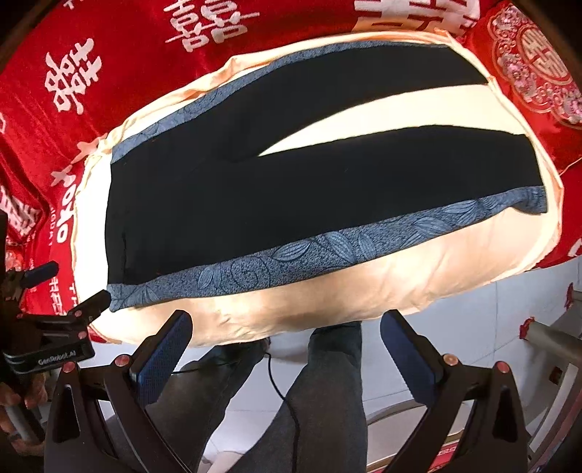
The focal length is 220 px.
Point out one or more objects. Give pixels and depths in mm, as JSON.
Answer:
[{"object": "peach cushion", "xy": [327, 309], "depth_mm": 287}, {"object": "pants", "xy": [291, 189], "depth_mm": 258}]

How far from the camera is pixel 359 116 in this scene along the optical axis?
0.845 ft

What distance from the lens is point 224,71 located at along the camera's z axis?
320 millimetres

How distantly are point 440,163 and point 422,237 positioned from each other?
0.098 metres

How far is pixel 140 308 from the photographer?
330mm

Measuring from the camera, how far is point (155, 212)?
12.15 inches

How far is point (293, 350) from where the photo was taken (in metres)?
0.748

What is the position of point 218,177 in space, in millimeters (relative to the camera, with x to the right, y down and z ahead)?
(-95, -94, 291)

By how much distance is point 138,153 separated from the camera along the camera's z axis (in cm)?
34.0

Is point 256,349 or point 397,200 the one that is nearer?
point 397,200

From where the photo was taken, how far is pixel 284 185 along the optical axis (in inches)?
10.23

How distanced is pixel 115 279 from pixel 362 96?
19.44 inches

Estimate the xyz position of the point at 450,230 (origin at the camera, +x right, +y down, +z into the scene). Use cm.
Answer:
(19.5, -1.8, 21.3)

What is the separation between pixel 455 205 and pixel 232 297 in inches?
12.57

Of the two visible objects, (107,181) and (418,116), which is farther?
(107,181)

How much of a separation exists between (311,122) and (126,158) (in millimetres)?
371

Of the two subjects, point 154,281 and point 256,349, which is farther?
point 256,349

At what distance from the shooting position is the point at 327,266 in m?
0.250
